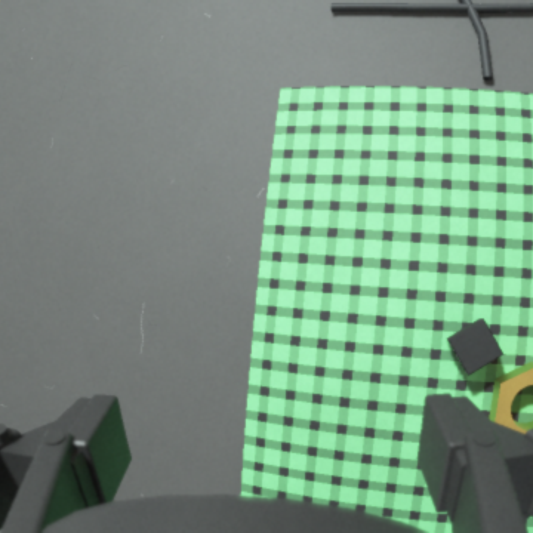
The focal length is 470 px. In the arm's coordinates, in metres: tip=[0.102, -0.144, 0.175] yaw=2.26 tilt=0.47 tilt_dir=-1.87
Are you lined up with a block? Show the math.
Block: pixel (474, 345)
Spot straight below the gripper: (360, 369)
Offset right in the picture ≈ 0.061 m
Offset up in the picture ≈ 0.012 m
Picture right, in the arm's axes = (cos(yaw), sin(yaw)) = (cos(2.26), sin(2.26)) = (-0.636, 0.772)
Picture up, in the arm's axes = (-sin(yaw), cos(yaw)) = (-0.772, -0.636)
Move = offset right * picture right + offset up * picture up = 0.061 * (-0.636, 0.772) + 0.012 * (-0.772, -0.636) = (-0.048, 0.039) m
Target = tip + move = (0.102, -0.144) + (-0.048, 0.039) = (0.054, -0.105) m
Distance to move = sqrt((-0.048)^2 + 0.039^2) = 0.062 m
Lined up (within 0.02 m)? 0.062 >= 0.02, so no
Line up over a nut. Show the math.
Nut: pixel (524, 378)
Spot straight below the gripper: (360, 369)
Offset right in the picture ≈ 0.086 m
Offset up in the picture ≈ -0.005 m
Picture right, in the arm's axes = (cos(yaw), sin(yaw)) = (cos(2.26), sin(2.26)) = (-0.636, 0.772)
Picture up, in the arm's axes = (-sin(yaw), cos(yaw)) = (-0.772, -0.636)
Move = offset right * picture right + offset up * picture up = 0.086 * (-0.636, 0.772) + (-0.005) * (-0.772, -0.636) = (-0.051, 0.070) m
Target = tip + move = (0.102, -0.144) + (-0.051, 0.070) = (0.051, -0.074) m
Distance to move = sqrt((-0.051)^2 + 0.070^2) = 0.087 m
Lined up already (within 0.02 m)? 0.087 >= 0.02, so no
